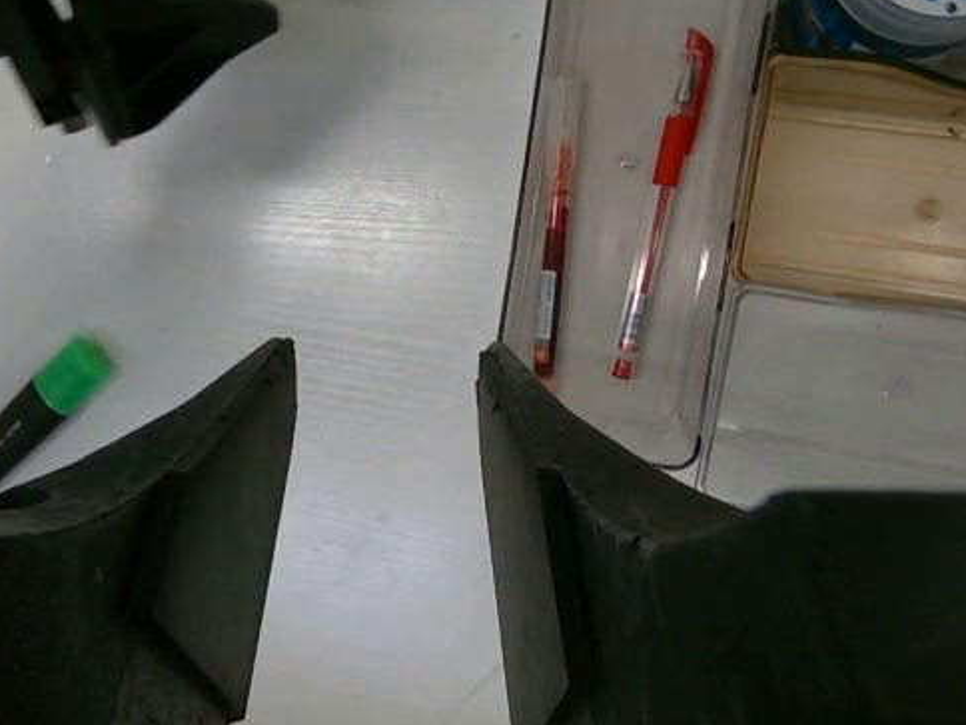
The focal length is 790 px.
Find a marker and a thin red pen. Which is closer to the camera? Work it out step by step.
Marker: pixel (62, 388), depth ~ 38.9 cm
Thin red pen: pixel (679, 138), depth ~ 32.8 cm
Depths: 32.8 < 38.9
Closer: thin red pen
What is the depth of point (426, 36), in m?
0.359
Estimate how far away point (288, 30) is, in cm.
37.4
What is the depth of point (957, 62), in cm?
26.7
